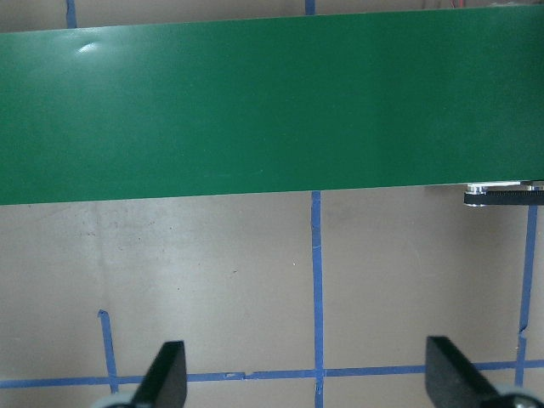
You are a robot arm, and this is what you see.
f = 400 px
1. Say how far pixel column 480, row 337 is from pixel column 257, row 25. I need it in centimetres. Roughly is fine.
It comes to 42 cm.
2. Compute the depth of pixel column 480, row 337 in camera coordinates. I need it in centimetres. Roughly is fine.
It's 46 cm away.
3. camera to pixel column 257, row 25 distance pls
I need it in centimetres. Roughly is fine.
Around 33 cm.
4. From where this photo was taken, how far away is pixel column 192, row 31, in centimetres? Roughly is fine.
About 34 cm from the camera.
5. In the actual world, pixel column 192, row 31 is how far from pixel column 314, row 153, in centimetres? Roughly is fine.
It's about 15 cm.
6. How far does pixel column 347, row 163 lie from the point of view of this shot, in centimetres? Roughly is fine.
Somewhere near 35 cm.
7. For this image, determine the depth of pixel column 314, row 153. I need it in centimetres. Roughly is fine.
Around 35 cm.
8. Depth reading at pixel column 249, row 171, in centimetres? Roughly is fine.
Around 35 cm.
